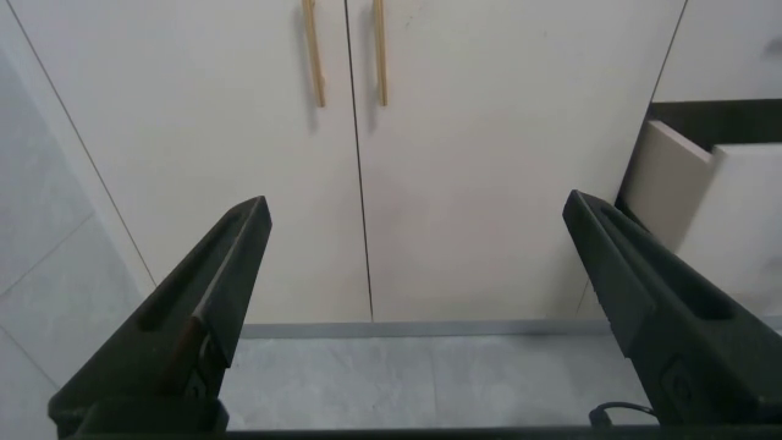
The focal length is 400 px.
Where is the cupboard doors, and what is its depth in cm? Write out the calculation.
Position in the image: (365, 146)
Endpoints: (361, 160), (628, 160)
Size in the image = 628 - 361 = 267 px
Real size ≈ 36.9 cm
Distance from the camera = focal length × real size / size in the image = 400 × 36.9 / 267 = 55.3 cm
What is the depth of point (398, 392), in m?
0.742
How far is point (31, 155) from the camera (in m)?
0.504
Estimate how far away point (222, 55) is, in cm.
46.9
